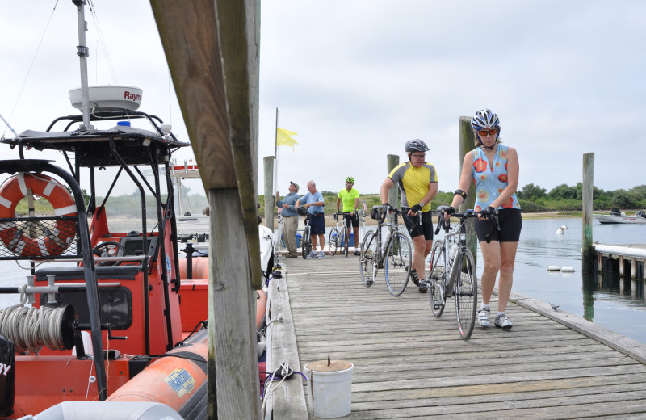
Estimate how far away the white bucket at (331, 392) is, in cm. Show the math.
Opposite edges: (328, 358), (328, 418)
Real span ≈ 32.2 cm
Span in the image = 418 − 358 = 60 px
Focal length ≈ 530 px
Depth = focal length × real span / span in the image = 530 × 32.2 / 60 = 284.4 cm
